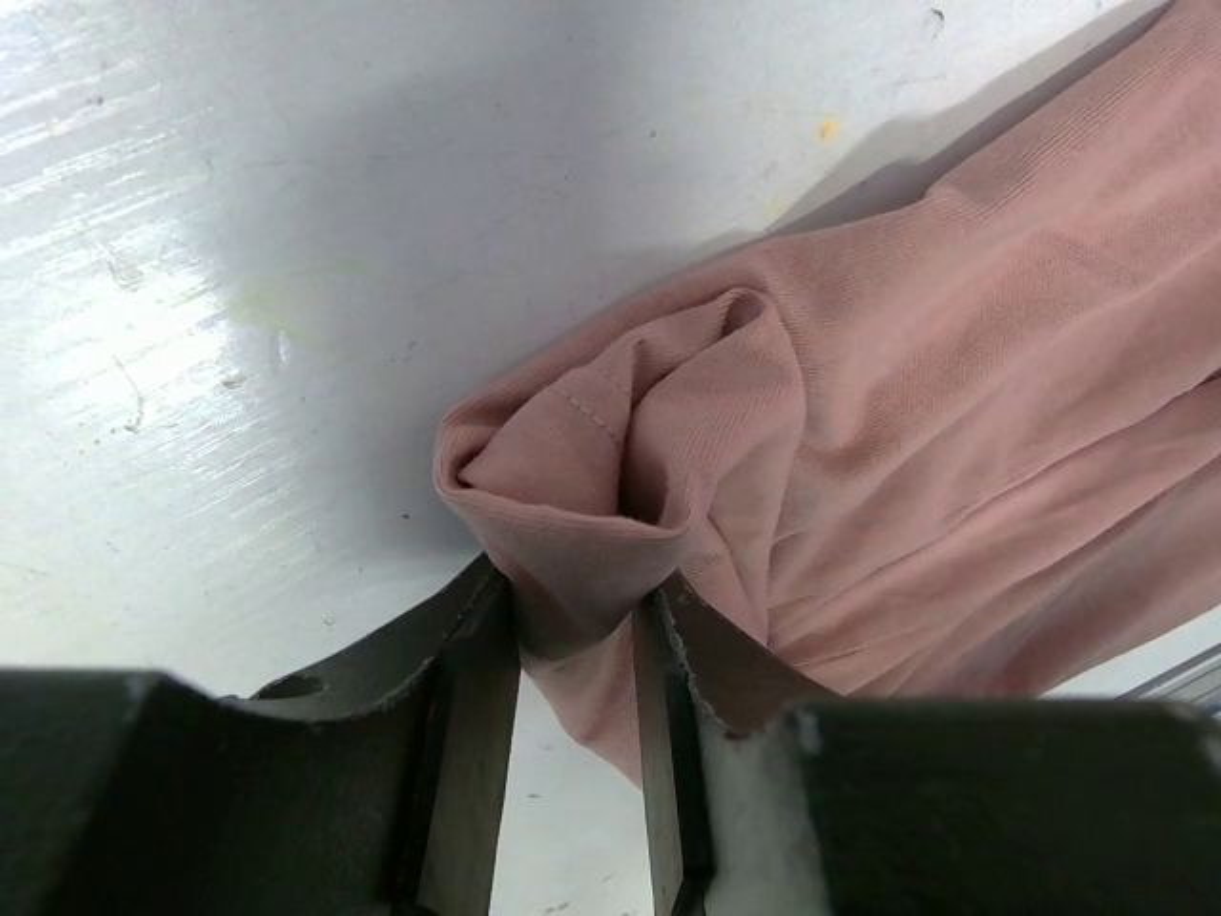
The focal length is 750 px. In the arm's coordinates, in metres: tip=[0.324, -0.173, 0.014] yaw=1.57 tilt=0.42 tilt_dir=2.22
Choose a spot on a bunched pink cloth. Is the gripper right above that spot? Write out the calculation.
Bunched pink cloth: at (630, 476)
Spot straight below the gripper: (578, 551)
Error right in the picture: about 0.008 m
Error up in the picture: about 0.022 m
Picture right, in the arm's axes = (cos(yaw), sin(yaw)) = (cos(1.57), sin(1.57)) = (0.001, 1.000)
Picture up, in the arm's axes = (-sin(yaw), cos(yaw)) = (-1.000, 0.001)
Move = error right * picture right + error up * picture up = 0.008 * (0.001, 1.000) + 0.022 * (-1.000, 0.001) = (-0.022, 0.008) m
Goal = tip + move = (0.324, -0.173) + (-0.022, 0.008) = (0.302, -0.165) m
Length of the move = sqrt((-0.022)^2 + 0.008^2) = 0.023 m
Lined up (within 0.02 m)? 0.023 >= 0.02, so no
